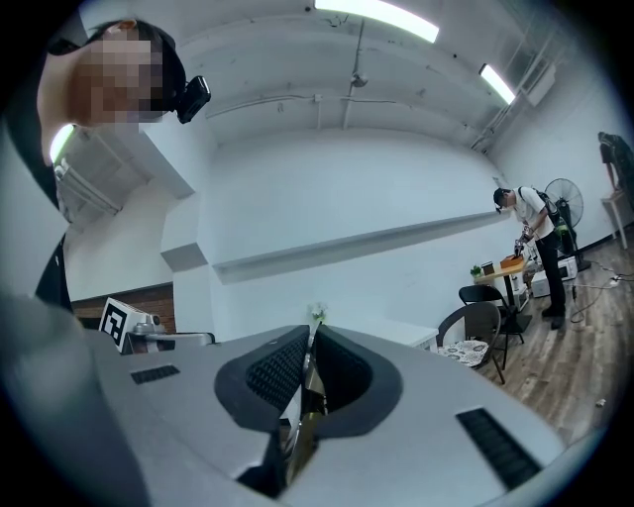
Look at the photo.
For this image, is the camera closer to pixel (263,243) or not, when compared with pixel (402,162)?
1. Yes
2. No
=> 1
Looking at this photo, what's the depth of pixel (334,166)?
1. 1.48 meters
2. 2.28 meters
=> 1
If I'm looking through this camera, how far away is pixel (313,299)?
1. 1.21 meters
2. 0.56 meters
=> 1
At what distance from the camera does pixel (216,252) appear?
1. 0.40 meters
2. 0.68 meters
3. 1.14 meters
4. 1.92 meters
=> 3
Q: distance between pixel (402,162) and pixel (313,299)?
1. 1.06 meters
2. 0.59 meters
3. 1.92 meters
4. 3.47 meters
=> 3
Give the depth of pixel (455,257) relative to the camera.
1. 0.65 meters
2. 1.36 meters
=> 2
Determine whether pixel (421,271) is located at a distance greater than 3 meters from the camera.
1. Yes
2. No
=> 2
